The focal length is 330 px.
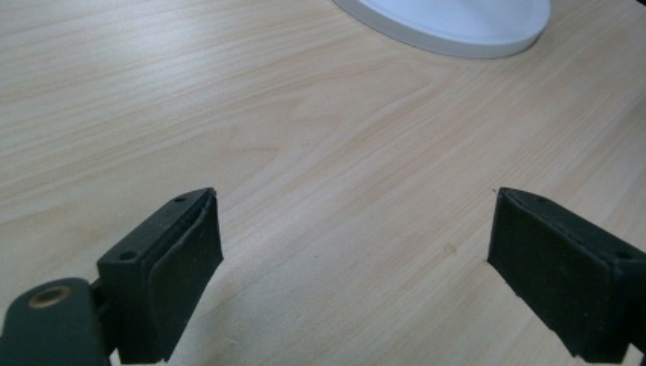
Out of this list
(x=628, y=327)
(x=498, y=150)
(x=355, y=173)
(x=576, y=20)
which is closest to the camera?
(x=628, y=327)

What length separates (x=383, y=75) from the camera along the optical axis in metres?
0.207

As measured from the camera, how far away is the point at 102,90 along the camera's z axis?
163mm

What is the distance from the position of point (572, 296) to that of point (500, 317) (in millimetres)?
86

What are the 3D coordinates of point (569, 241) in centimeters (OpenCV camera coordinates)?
(5.0, 1.2, 6.7)

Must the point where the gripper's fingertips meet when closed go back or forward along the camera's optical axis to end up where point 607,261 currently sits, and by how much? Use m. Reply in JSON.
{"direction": "back", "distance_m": 0.055}

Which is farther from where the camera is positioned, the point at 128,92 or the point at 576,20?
the point at 576,20

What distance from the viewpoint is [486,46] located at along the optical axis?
8.98 inches

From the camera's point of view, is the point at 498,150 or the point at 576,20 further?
the point at 576,20

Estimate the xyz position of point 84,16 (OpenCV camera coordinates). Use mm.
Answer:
(-135, -95, 186)

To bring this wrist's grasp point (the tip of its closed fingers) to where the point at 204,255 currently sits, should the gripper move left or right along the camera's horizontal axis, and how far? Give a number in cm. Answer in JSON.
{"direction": "left", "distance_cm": 4.0}

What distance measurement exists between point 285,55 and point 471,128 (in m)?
0.120

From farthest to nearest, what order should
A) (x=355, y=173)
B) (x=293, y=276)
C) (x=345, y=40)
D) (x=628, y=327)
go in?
(x=345, y=40)
(x=355, y=173)
(x=293, y=276)
(x=628, y=327)

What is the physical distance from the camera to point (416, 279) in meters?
0.143

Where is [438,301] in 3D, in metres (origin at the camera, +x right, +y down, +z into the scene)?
(0.048, 0.050, 0.139)

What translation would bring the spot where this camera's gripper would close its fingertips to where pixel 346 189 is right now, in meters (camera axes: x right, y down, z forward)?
(0.002, -0.004, 0.046)

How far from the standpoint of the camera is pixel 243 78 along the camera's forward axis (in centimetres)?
18.4

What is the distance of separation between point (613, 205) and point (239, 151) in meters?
0.210

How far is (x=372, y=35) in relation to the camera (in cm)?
22.6

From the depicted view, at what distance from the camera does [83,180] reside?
0.139 meters

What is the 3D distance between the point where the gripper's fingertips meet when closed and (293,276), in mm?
43

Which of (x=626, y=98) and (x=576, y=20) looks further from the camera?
(x=576, y=20)

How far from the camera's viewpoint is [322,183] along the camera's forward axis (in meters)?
0.159

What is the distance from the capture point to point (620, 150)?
214 millimetres

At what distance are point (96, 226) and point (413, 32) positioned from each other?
212mm

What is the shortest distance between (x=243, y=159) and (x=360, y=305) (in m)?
0.084

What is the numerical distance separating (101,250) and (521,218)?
0.468 ft
